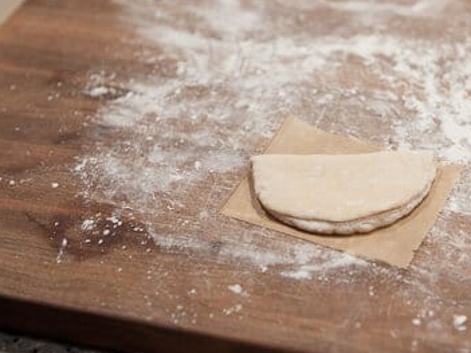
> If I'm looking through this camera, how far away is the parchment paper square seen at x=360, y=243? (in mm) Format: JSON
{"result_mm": 616}
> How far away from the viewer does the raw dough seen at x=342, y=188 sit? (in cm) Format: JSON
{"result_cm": 63}
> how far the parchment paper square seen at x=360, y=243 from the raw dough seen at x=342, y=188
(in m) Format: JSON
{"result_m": 0.03}
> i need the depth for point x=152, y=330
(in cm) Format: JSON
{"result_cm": 58}
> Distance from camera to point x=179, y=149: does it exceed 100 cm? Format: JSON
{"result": false}
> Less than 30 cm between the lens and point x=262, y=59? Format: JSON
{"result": false}
